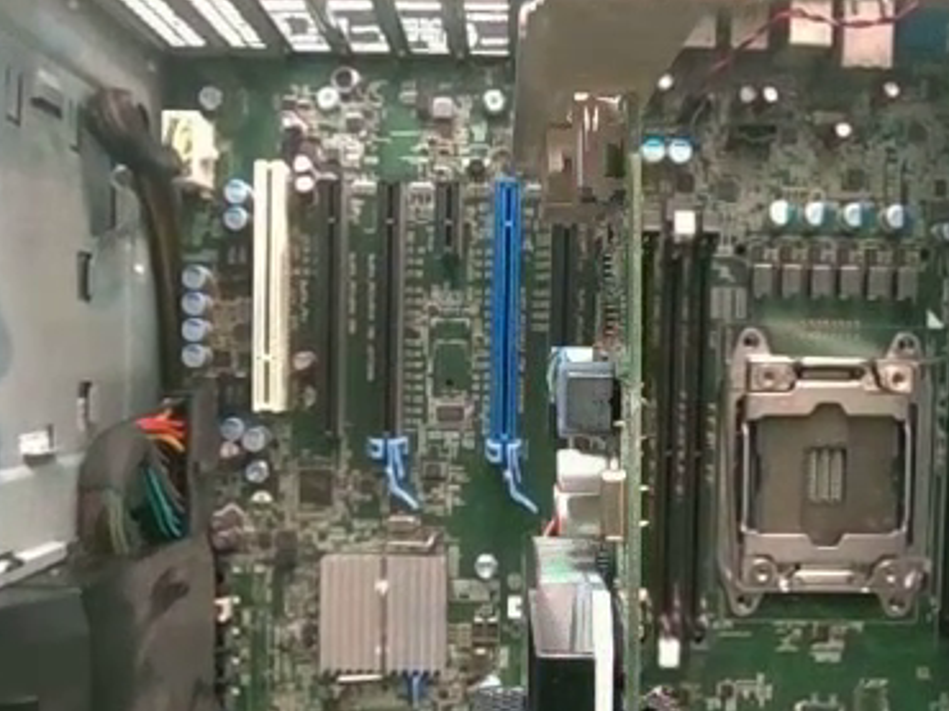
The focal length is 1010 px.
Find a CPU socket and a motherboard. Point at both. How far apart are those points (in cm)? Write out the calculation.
CPU socket: at (824, 442), depth ≈ 36.2 cm
Motherboard: at (847, 242), depth ≈ 36.0 cm
Gap across the image ≈ 7.2 cm
Depth gap = 36.2 − 36.0 = 0.2 cm
Distance = √(gap across the image² + depth gap²) = √(7.2² + 0.2²) = 7.2 cm
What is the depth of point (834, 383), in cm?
35.8
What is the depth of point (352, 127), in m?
0.357
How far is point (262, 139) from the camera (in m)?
0.357
